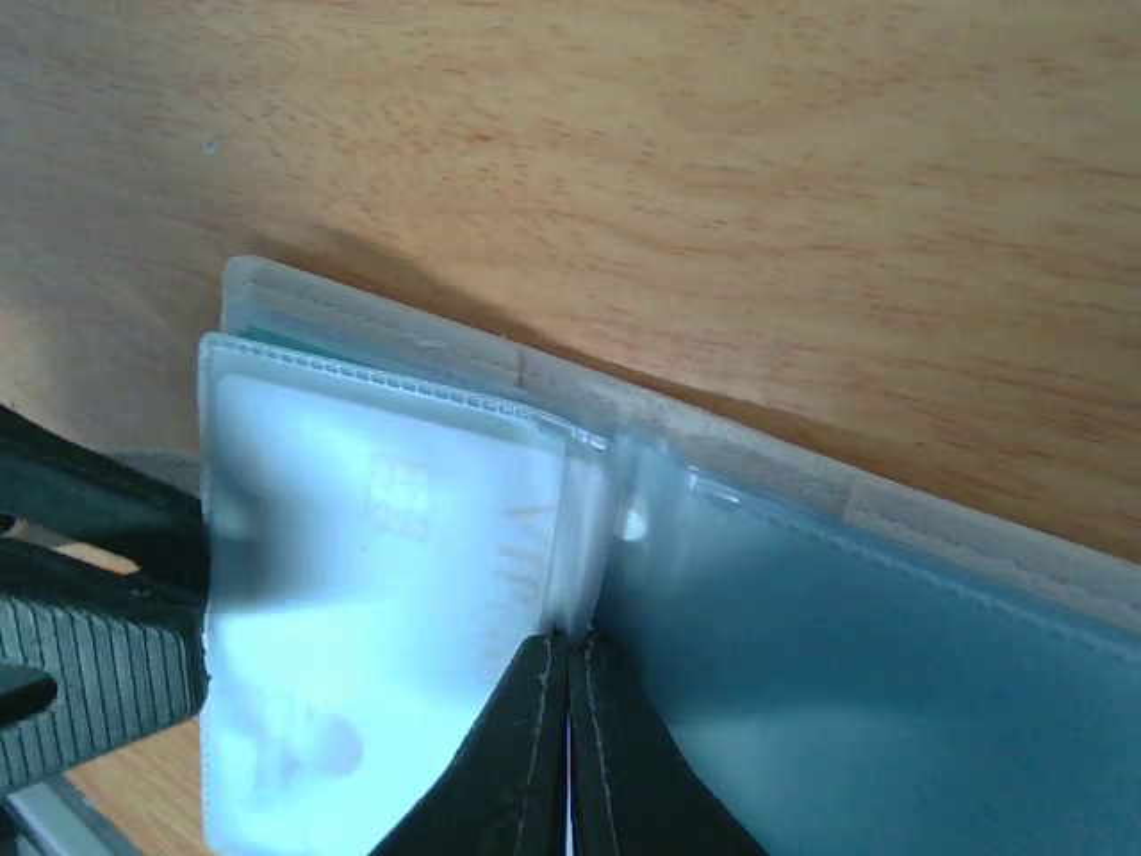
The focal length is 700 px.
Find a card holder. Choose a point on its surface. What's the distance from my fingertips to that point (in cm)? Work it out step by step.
Where the fingertips would meet: pixel (570, 671), depth: about 9.5 cm
Card holder: pixel (894, 669), depth: about 7.2 cm
Ahead = object depth - fingertip depth = 7.2 - 9.5 = -2.3 cm
Right of the fingertips: about 3.3 cm
Down from the fingertips: about -0.8 cm
Distance = sqrt(ahead^2 + right^2 + down^2) = sqrt((-2.3)^2 + 3.3^2 + (-0.8)^2) = 4.1 cm
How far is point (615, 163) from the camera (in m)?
0.080
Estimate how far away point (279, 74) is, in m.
0.105
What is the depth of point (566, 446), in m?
0.085
